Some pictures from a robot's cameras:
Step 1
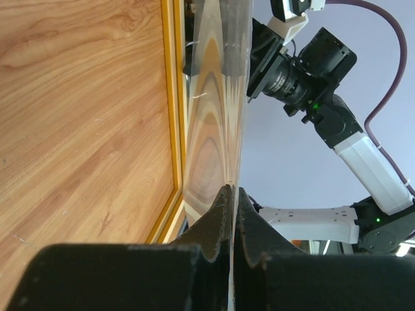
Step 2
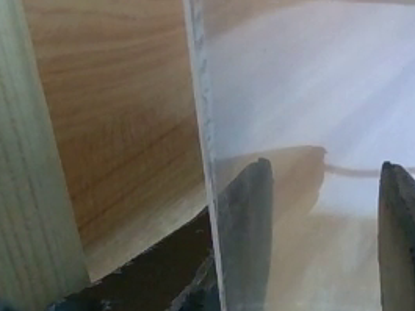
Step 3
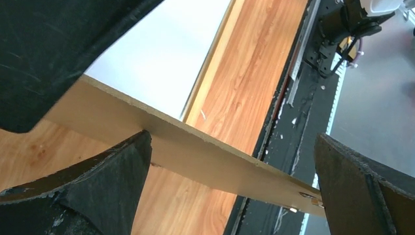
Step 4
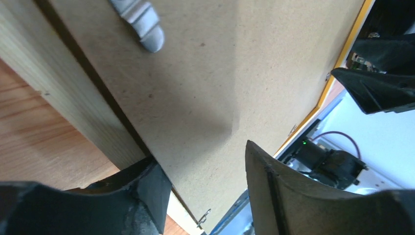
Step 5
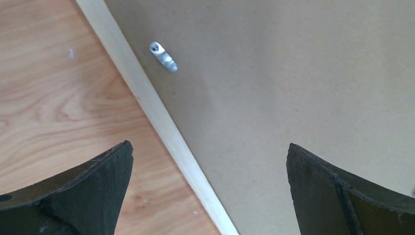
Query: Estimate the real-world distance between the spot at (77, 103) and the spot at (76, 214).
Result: 12.8 centimeters
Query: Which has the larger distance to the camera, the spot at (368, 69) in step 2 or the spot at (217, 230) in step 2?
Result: The spot at (368, 69) in step 2
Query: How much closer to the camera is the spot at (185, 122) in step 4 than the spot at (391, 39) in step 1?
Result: 48.6 centimeters
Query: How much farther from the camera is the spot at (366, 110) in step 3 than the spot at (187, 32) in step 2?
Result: 48.9 centimeters
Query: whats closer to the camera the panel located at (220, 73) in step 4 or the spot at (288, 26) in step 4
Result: The panel located at (220, 73) in step 4
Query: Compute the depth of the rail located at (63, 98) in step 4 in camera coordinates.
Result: 7.1 centimeters
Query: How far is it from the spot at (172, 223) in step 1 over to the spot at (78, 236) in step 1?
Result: 18.9 centimeters
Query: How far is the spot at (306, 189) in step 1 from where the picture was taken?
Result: 88.1 centimeters
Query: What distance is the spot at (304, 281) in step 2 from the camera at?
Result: 20.7 centimeters
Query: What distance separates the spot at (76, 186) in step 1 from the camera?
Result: 22.1 centimeters
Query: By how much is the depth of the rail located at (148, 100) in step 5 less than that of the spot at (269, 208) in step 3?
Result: 26.5 centimeters
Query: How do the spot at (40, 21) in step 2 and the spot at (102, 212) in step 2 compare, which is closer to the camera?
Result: The spot at (40, 21) in step 2
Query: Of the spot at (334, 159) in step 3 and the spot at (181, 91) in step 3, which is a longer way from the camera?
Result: The spot at (181, 91) in step 3
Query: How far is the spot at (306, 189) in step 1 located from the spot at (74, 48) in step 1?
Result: 81.9 centimeters
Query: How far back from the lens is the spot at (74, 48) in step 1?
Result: 19.8 centimeters
